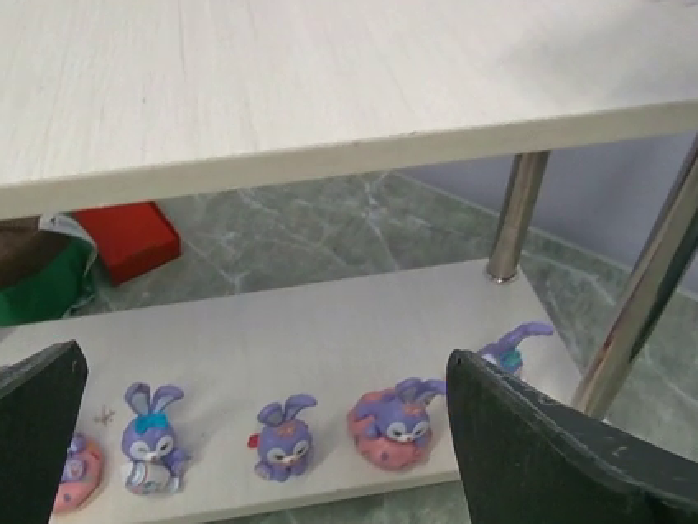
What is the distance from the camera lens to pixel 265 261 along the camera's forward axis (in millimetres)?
695

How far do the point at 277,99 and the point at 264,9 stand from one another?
8.9cm

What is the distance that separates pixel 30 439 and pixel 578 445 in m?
0.09

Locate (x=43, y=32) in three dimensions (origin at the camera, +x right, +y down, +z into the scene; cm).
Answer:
(-15.3, -11.5, 31.2)

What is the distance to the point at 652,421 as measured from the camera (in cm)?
56.5

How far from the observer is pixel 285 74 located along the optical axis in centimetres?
28.2

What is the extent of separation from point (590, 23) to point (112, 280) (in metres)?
0.52

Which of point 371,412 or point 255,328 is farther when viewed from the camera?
point 255,328

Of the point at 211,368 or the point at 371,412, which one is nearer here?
the point at 371,412

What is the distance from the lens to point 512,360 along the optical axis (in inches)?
17.03

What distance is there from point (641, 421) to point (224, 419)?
352 millimetres

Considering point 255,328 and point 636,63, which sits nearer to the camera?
point 636,63

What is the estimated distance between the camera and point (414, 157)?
257 millimetres

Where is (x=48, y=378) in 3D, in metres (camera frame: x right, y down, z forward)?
(-0.060, 0.023, 0.124)

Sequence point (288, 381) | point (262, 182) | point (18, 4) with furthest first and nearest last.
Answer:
point (288, 381) → point (18, 4) → point (262, 182)

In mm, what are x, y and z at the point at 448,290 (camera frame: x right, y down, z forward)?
(87, 26, 580)

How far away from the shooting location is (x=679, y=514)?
6.4cm

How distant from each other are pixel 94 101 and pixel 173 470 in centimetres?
27.2

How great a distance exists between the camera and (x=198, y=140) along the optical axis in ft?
0.80

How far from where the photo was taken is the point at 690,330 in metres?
0.64

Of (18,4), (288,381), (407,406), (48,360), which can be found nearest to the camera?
(48,360)

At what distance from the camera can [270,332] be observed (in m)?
0.54

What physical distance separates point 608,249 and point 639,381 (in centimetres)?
19.6
